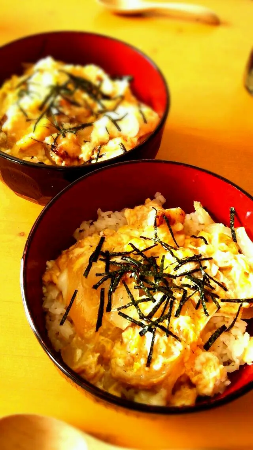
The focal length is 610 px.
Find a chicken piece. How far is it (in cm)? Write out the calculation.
Location: (138, 357)
Endpoints: (111, 358), (182, 358)
Size in pixels = 182 − 111 = 71 px
Actual size ≈ 4.2 cm
Depth = focal length × actual size ÷ size in pixels = 610 × 4.2 ÷ 71 = 36.1 cm
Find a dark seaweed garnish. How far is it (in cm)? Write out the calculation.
Location: (100, 309)
Endpoints: (97, 330), (103, 287)
Size in pixels = √((103 − 97)² + (330 − 287)²) = 43 px
Actual size ≈ 2.7 cm
Depth = focal length × actual size ÷ size in pixels = 610 × 2.7 ÷ 43 = 38.3 cm
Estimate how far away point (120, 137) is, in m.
0.452
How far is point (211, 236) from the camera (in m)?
0.406
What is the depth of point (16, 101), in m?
0.492
